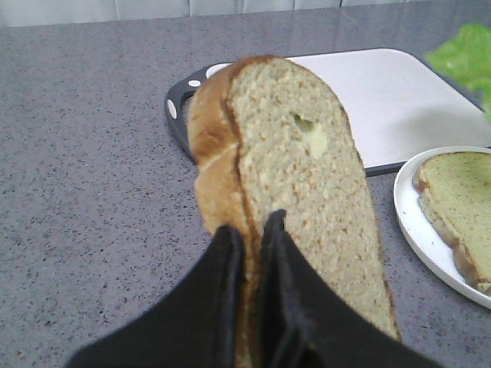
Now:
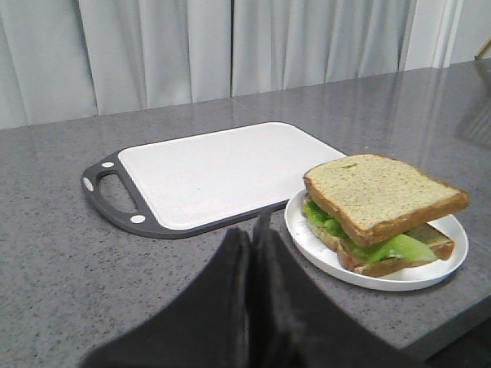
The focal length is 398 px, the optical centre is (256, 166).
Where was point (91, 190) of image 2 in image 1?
[174, 116]
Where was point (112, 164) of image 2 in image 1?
[199, 83]
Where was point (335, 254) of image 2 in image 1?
[451, 252]
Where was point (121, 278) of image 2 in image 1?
[196, 231]
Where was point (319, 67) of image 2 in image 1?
out of view
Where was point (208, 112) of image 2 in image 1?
[310, 25]
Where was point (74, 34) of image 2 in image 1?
out of view
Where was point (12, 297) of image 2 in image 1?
[85, 233]
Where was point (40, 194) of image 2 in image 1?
[122, 110]
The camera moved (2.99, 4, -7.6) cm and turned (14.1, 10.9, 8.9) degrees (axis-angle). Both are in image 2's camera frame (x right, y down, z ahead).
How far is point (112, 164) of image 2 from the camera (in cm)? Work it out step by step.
In image 1: (199, 83)
Lens distortion: small
Corrected for the turn = (199, 83) rotated by (-14.1, -10.9, -8.9) degrees = (115, 197)
Parallax in y = 197 - 164 = 33 px
Pixels from centre = 197 - 166 = 31 px
Depth = (focal length * move down - pixels from centre * move ahead) / parallax = (398 * 4 - 31 * (-7.6)) / 33 = (1592 - (-235.6)) / 33 = 1827.6 / 33 = 55.4 cm
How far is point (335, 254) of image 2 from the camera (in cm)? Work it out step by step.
In image 1: (451, 252)
Lens distortion: small
Corrected for the turn = (451, 252) rotated by (-14.1, -10.9, -8.9) degrees = (393, 324)
Parallax in y = 324 - 254 = 70 px
Pixels from centre = 324 - 166 = 158 px
Depth = (focal length * move down - pixels from centre * move ahead) / parallax = (398 * 4 - 158 * (-7.6)) / 70 = (1592 - (-1200.8)) / 70 = 2792.8 / 70 = 39.9 cm
